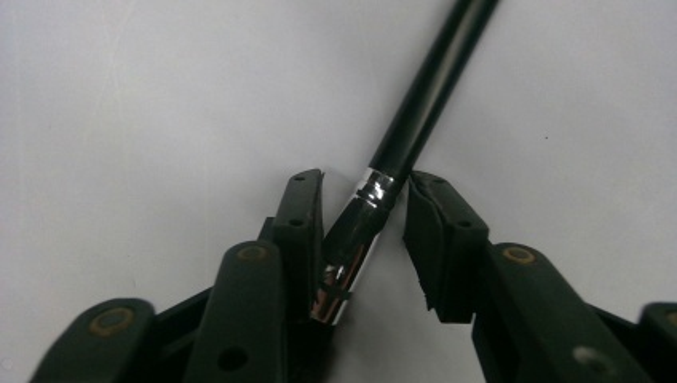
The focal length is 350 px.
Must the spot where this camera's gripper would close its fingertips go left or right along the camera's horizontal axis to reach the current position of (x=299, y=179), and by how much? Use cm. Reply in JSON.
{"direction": "left", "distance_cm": 2.0}

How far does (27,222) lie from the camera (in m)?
0.109

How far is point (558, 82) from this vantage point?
0.107m

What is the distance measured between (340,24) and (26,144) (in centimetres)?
10.4

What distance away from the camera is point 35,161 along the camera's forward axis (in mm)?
108

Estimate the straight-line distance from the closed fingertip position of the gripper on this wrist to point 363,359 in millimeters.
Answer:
49

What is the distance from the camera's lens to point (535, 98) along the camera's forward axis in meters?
0.107

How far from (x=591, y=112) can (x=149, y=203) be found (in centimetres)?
14.2

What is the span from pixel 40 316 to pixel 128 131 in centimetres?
6.7

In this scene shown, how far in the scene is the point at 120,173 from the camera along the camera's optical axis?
0.355 feet

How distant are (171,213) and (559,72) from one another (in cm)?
12.9

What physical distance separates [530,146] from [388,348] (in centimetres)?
7.9

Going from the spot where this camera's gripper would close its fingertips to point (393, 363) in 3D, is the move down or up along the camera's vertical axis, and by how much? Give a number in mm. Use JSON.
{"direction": "down", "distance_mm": 50}

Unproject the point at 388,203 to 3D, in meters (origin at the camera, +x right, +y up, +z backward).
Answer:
(0.014, -0.003, -0.093)

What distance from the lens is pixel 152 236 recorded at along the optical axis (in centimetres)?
11.0

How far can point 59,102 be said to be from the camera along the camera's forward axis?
10.6 centimetres

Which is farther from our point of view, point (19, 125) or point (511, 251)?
point (19, 125)

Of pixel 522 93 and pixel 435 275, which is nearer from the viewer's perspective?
pixel 435 275

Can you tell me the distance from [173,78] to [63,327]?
88 millimetres

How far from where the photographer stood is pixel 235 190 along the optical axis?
0.109m

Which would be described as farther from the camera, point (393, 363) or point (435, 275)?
point (393, 363)

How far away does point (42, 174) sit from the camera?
10.8 cm

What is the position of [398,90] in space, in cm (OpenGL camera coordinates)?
(1.9, 3.1, -10.7)

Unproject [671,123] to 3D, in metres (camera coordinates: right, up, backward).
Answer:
(0.105, 0.021, -0.108)

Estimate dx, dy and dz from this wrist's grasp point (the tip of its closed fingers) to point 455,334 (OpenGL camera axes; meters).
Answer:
(0.030, -0.040, 0.000)
